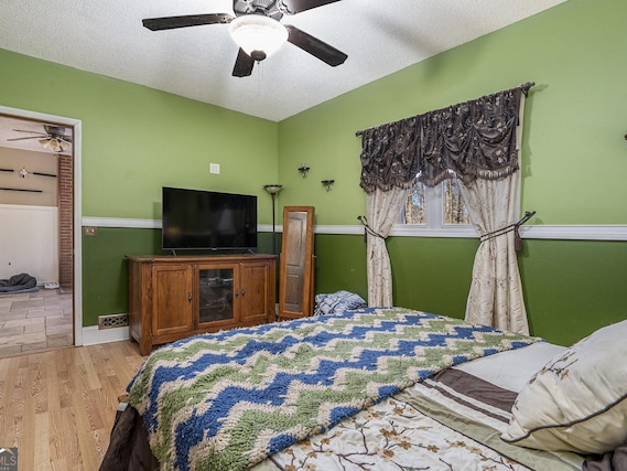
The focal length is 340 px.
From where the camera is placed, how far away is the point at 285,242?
4.15m

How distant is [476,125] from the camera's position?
105 inches

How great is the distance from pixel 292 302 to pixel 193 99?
263cm

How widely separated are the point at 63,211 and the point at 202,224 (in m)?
4.84

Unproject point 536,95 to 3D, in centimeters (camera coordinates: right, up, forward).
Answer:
(154, 97, 245)

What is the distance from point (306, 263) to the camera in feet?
13.0

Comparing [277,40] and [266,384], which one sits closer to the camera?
[266,384]

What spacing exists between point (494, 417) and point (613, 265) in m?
1.80

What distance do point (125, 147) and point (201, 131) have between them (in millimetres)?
880

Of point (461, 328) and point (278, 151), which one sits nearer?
point (461, 328)

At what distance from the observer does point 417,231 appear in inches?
125

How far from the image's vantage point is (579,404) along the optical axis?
804mm

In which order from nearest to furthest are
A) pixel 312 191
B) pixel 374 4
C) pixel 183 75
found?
1. pixel 374 4
2. pixel 183 75
3. pixel 312 191

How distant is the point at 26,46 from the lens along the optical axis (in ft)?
9.28

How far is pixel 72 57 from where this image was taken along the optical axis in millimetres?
3007

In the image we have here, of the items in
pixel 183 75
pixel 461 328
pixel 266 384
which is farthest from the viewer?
pixel 183 75

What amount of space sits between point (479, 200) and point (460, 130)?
576 mm

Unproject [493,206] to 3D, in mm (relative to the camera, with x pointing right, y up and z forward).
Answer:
(1320, 211, 2598)

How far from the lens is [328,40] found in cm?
277

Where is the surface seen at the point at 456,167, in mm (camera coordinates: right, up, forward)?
(1129, 541, 2776)

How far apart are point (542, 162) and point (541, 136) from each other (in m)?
0.18

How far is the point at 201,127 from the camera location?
403 cm

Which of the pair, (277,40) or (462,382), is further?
(277,40)
